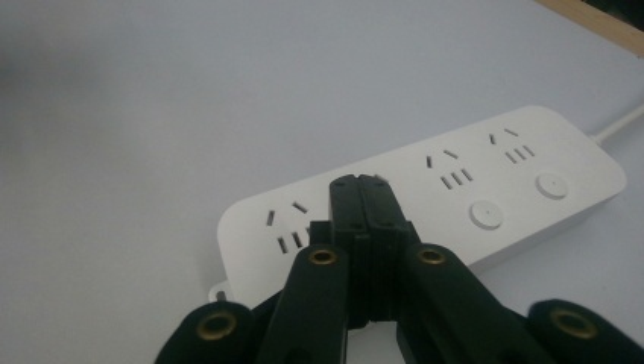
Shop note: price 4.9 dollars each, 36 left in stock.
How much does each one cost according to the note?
According to the note, each one costs 4.9 dollars.
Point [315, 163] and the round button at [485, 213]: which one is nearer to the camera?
the round button at [485, 213]
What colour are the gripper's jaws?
Black
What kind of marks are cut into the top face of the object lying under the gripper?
Groups of short, narrow slots
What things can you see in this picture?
A power strip with a cord, a gripper, a pale surface and a wooden edge
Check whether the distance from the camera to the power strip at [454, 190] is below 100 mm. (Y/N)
N
